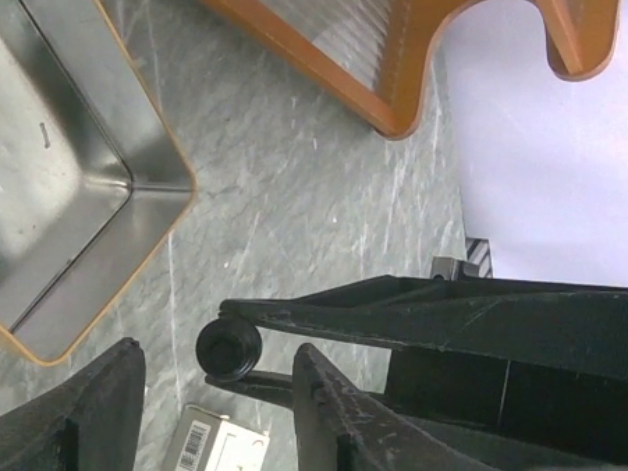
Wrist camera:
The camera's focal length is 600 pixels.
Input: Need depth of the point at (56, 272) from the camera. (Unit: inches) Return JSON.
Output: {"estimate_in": 11.0}
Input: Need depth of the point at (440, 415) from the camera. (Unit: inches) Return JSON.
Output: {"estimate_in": 8.0}
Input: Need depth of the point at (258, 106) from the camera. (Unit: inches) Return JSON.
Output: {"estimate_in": 16.0}
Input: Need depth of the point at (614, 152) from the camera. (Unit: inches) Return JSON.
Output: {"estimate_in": 26.9}
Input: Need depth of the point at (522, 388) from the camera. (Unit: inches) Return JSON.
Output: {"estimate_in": 7.3}
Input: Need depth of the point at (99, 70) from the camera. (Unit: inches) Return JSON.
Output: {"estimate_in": 10.4}
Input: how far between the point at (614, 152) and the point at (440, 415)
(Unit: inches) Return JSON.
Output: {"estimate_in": 22.5}
